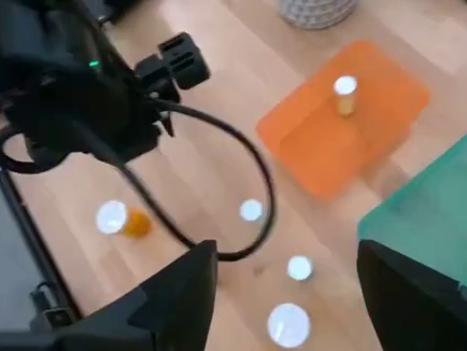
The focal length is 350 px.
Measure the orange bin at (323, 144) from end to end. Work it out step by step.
Physical size ≈ 19.2 cm
Edge pixels: (287, 168), (403, 70)
Size in pixels = √((403 − 287)² + (168 − 70)²) = 152 px
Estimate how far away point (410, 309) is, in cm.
7.8
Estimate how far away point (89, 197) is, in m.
0.556
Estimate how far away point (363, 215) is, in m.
0.455
